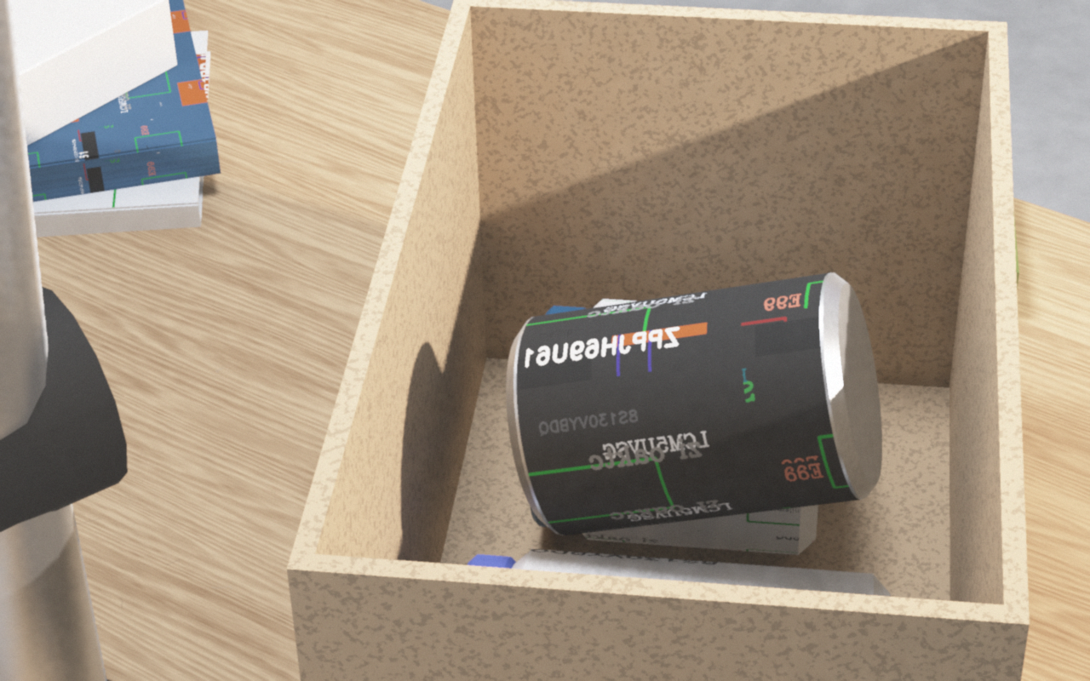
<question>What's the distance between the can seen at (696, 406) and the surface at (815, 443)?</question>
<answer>My estimate is 39 millimeters.</answer>
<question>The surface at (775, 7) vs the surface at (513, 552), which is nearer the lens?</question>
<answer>The surface at (513, 552) is closer.</answer>
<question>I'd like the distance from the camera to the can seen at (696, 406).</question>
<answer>Approximately 767 millimeters.</answer>
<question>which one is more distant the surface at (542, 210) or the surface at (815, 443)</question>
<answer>The surface at (542, 210) is deeper.</answer>
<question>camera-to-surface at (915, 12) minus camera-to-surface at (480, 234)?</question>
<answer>1834 millimeters behind.</answer>
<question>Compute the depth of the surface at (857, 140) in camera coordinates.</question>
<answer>Roughly 907 millimeters from the viewpoint.</answer>
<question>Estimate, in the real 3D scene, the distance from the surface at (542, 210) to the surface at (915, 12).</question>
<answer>About 1920 millimeters.</answer>
